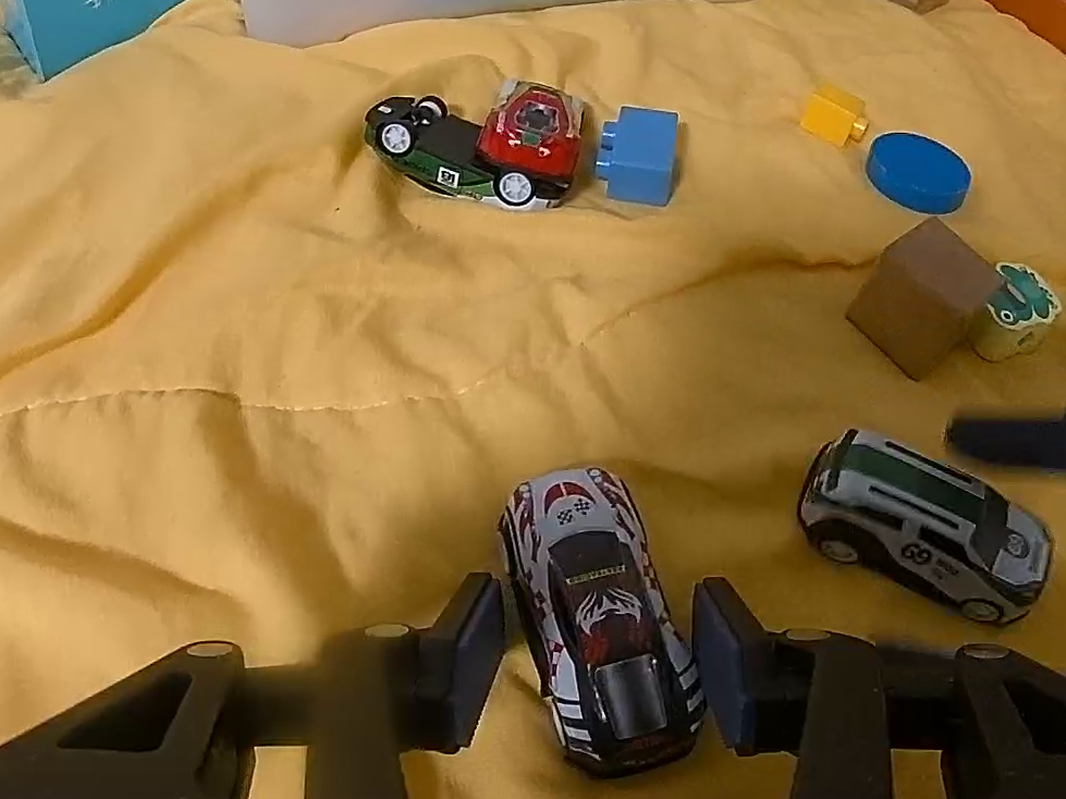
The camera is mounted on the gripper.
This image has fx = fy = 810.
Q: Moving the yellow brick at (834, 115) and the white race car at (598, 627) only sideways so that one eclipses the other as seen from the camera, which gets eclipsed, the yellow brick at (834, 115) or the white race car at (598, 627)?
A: the yellow brick
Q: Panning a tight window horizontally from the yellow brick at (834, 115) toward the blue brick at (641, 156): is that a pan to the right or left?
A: left
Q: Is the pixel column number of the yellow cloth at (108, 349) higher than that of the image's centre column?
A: no
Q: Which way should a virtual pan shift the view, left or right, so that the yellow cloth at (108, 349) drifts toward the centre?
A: left
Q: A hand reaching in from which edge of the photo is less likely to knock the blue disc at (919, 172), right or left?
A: left
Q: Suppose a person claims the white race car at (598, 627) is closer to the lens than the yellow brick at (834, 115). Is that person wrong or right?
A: right
